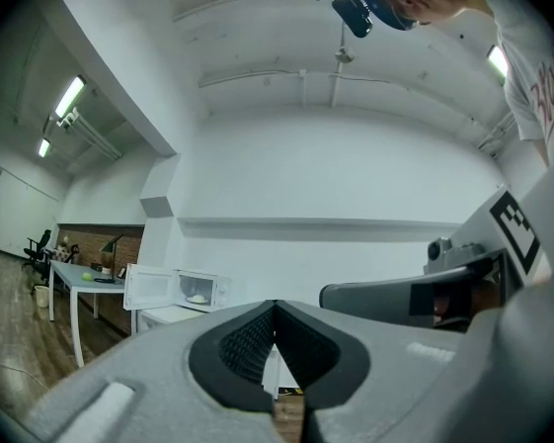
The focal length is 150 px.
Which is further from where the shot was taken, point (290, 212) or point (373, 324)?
point (290, 212)

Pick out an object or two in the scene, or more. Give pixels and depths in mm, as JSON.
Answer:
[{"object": "microwave", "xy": [196, 288], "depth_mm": 1098}]

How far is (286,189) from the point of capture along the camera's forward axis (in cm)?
126.4

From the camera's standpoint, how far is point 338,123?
5.052 feet

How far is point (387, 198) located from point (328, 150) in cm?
72.6

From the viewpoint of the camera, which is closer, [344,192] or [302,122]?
[344,192]

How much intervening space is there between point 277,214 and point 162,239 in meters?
1.096

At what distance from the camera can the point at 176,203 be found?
4.227 feet

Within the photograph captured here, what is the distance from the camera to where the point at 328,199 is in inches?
47.01

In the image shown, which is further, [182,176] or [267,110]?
[267,110]

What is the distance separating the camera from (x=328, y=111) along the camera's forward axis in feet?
5.390

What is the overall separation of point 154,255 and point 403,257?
2290 mm

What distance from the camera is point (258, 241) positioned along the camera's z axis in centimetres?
128.8

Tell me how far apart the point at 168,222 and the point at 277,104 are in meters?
1.989

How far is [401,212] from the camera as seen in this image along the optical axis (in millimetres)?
1089

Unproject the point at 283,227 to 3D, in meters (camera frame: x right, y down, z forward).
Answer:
(0.061, 0.056, 1.308)

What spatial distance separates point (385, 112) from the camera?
159.4 centimetres

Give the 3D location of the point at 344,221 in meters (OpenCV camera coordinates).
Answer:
(0.551, -0.007, 1.162)
